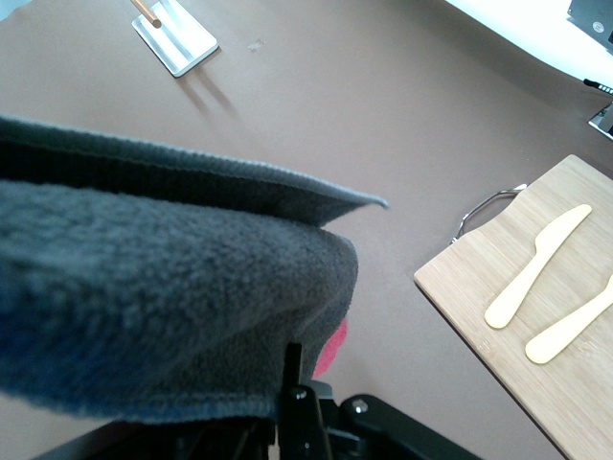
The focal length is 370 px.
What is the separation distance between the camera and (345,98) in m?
0.564

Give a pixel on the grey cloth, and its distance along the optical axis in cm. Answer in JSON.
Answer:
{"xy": [144, 287], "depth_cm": 7.1}

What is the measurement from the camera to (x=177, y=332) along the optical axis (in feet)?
0.250

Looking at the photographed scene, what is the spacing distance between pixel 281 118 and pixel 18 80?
0.675 meters

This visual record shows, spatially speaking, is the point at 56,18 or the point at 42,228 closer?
the point at 42,228

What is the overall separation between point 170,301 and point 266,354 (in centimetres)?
5.6

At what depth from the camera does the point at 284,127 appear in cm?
57.2

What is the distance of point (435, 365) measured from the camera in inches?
15.33

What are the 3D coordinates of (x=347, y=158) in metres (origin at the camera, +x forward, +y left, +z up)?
(0.520, -0.054, 0.102)

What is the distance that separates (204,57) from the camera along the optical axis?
68.9 centimetres

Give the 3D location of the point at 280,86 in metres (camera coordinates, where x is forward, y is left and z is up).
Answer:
(0.609, 0.047, 0.238)

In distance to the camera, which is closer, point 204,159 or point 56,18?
point 204,159

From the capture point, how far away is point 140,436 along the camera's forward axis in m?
0.097

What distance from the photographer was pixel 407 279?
0.433m

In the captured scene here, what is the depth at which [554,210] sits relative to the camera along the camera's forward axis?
40.9 cm

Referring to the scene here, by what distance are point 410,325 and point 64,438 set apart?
0.452 metres

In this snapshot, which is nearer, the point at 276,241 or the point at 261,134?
the point at 276,241

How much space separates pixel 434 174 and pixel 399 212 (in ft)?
0.222
